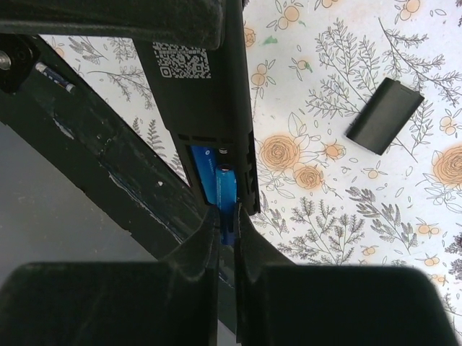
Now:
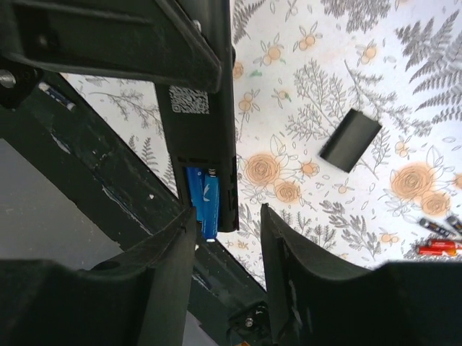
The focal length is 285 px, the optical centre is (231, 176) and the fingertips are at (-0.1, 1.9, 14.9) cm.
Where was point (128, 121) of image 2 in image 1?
[130, 102]
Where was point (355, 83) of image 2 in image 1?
[392, 46]
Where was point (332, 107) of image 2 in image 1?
[362, 77]
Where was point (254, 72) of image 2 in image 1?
[268, 39]
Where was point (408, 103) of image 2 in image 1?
[459, 68]
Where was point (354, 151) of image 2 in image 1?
[388, 129]
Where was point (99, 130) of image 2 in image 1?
[102, 113]
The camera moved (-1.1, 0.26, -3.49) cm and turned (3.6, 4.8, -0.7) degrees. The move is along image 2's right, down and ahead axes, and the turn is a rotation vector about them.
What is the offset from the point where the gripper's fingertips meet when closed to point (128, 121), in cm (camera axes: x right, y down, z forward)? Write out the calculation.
Match in image 1: (130, 102)
Lens distortion: small
With the camera's turn undone = (130, 102) rotated by (-3.6, -4.8, 0.7) degrees = (105, 117)
Disparity in x = 105 - 128 = -23 px
Pixels from centre = 105 - 231 = -126 px
Depth = (focal length · move right - pixels from centre · move ahead) / disparity = (285 · (-1.1) - (-126) · (-3.49)) / (-23) = (-313.5 - 439.74) / (-23) = -753.24 / (-23) = 32.7 cm
Right of the camera ≈ -12.0 cm
Down from the camera ≈ -6.4 cm
From the fingertips = (right, down, depth) - fingertips = (-12.0, -6.4, 32.7) - (-0.1, 1.9, 14.9) = (-11.9, -8.3, 17.8) cm
Between the fingers? no
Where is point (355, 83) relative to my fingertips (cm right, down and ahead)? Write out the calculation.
Match in image 1: (392, 46)
Lens distortion: small
With the camera's turn undone = (392, 46) rotated by (-3.6, -4.8, 0.7) degrees = (360, 74)
Disparity in y = 74 - 83 = -9 px, too small to triangulate
Estimated depth ≈ 28.9 cm
Right of the camera = (x - centre x) · depth / focal length = (355 - 231) · 28.9 / 285 = 12.6 cm
Down from the camera = (y - centre y) · depth / focal length = (83 - 176) · 28.9 / 285 = -9.4 cm
From the fingertips = (right, down, depth) - fingertips = (12.6, -9.4, 28.9) - (-0.1, 1.9, 14.9) = (12.7, -11.3, 14.0) cm
Between the fingers? no
